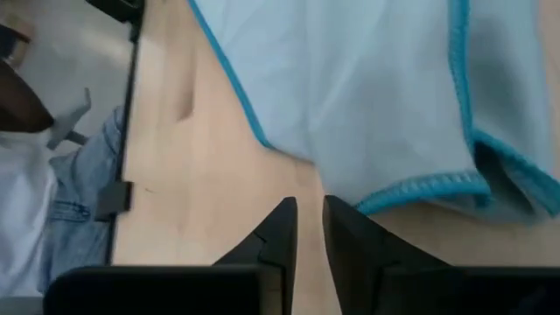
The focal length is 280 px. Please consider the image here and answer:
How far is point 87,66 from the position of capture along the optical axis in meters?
2.539

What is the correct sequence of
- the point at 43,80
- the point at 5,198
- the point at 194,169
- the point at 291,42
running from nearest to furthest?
the point at 291,42, the point at 194,169, the point at 5,198, the point at 43,80

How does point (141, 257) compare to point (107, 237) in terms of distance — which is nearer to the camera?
point (141, 257)

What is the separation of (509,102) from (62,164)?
865mm

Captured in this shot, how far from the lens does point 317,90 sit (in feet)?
0.461

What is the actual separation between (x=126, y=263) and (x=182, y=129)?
0.111 m

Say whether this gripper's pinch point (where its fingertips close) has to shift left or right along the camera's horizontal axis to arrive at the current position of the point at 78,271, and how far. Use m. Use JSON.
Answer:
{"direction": "left", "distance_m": 0.036}

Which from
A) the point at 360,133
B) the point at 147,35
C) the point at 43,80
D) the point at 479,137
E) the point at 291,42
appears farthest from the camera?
the point at 43,80

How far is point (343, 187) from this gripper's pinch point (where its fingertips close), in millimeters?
19

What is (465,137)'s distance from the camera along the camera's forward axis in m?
0.088

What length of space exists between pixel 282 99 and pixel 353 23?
0.172 feet

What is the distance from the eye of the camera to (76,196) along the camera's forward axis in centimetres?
64.6

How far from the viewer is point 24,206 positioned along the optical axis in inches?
24.48

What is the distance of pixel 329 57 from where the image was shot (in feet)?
0.461

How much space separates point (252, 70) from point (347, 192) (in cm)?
10.4

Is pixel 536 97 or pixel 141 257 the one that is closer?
pixel 536 97

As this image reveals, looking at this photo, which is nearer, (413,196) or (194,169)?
(413,196)

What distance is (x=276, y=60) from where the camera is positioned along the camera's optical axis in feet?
0.554

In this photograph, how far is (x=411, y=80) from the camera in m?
0.106

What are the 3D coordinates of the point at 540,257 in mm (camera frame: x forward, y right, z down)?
(86, 79, 30)

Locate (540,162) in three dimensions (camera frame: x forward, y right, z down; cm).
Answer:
(8.2, 7.6, 0.1)

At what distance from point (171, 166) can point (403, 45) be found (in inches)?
6.59

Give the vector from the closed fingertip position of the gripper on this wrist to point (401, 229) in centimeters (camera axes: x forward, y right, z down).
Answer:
(0.1, 3.6, 0.9)

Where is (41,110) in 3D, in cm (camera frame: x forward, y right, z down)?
(74.4, -63.6, -12.8)

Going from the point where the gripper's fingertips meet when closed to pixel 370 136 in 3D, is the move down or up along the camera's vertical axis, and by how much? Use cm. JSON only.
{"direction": "up", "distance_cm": 2.8}

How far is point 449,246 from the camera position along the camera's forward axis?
100mm

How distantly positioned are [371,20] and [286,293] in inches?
4.77
